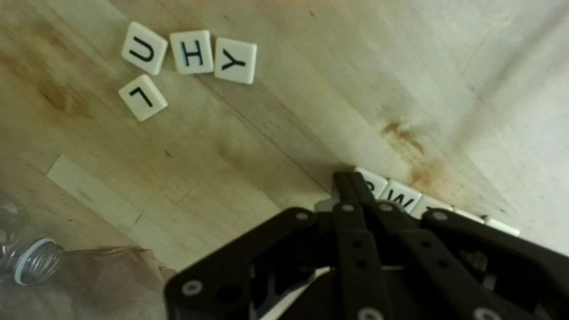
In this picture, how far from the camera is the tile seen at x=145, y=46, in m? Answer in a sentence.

Along the camera's viewing axis, the tile seen at x=145, y=46 is 0.155 m out.

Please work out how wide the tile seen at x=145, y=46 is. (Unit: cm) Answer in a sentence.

Side to side, the width of the tile seen at x=145, y=46 is about 2.0 cm.

